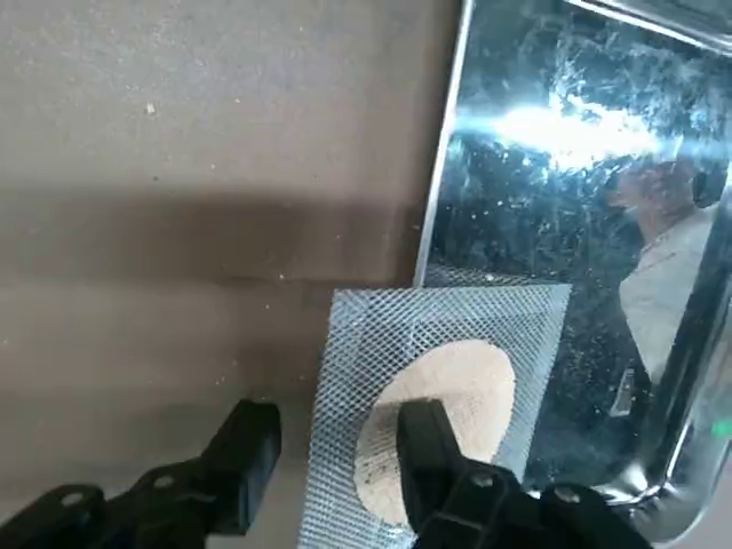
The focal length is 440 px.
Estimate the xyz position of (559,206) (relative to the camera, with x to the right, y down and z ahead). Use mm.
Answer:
(82, -31, 189)

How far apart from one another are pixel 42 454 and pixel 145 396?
3.9 centimetres

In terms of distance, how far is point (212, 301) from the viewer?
157mm

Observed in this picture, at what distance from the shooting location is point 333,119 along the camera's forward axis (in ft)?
0.502

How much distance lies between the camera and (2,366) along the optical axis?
0.143 meters

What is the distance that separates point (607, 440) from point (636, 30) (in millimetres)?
199

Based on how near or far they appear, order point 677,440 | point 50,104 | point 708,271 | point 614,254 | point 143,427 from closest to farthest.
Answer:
1. point 50,104
2. point 143,427
3. point 614,254
4. point 708,271
5. point 677,440

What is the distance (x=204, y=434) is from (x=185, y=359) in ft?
0.105

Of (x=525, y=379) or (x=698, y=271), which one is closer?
(x=525, y=379)

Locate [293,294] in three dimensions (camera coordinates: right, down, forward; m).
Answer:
(-0.028, 0.006, 0.165)

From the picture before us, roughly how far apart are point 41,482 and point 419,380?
139 millimetres

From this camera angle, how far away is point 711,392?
9.54 inches

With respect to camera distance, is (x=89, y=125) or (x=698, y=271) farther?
(x=698, y=271)

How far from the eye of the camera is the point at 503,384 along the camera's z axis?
182mm

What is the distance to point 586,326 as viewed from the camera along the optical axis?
0.211 meters

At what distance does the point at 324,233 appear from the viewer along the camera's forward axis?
0.163 metres

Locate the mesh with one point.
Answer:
[378,332]

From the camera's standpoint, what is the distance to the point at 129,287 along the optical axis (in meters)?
0.148
